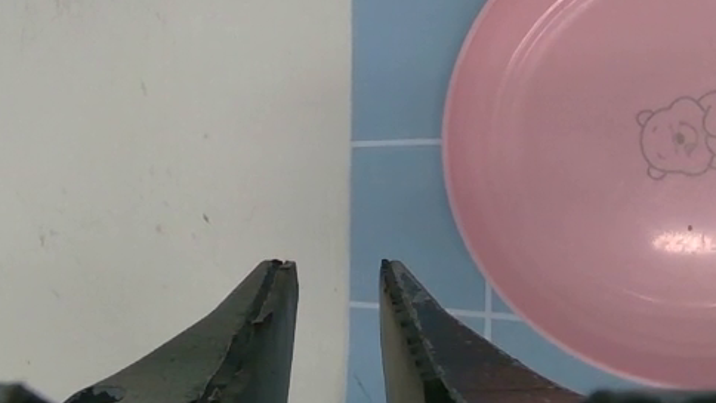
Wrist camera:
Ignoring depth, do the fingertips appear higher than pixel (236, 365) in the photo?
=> Yes
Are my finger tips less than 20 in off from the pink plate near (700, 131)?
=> Yes
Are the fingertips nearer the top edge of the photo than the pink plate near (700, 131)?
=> No
